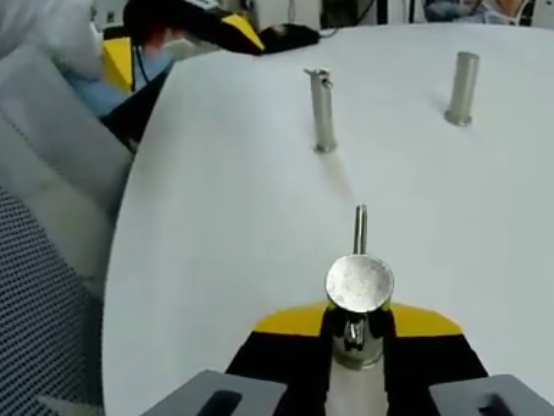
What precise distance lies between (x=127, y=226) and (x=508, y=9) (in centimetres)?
227.5

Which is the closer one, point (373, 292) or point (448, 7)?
point (373, 292)

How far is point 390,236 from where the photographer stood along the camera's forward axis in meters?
0.164

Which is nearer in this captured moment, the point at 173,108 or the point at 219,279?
the point at 219,279

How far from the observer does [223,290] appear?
16.1 cm

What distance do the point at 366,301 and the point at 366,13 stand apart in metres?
2.306

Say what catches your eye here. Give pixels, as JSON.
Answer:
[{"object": "cotter pin", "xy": [361, 228]}]

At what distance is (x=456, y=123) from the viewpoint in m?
0.226

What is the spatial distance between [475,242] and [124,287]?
214mm

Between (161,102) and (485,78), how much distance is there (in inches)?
16.19

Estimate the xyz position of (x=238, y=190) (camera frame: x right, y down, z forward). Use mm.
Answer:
(-28, -12, 214)

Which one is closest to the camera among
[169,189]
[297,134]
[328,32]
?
[169,189]

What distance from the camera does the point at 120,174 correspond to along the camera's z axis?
0.848 feet

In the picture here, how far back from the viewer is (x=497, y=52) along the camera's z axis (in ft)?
1.134

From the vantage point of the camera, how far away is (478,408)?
0.142 ft

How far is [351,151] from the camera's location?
0.223m

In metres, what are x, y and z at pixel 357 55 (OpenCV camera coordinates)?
(0.104, -0.209, 0.368)

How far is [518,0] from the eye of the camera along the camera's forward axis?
1142 mm
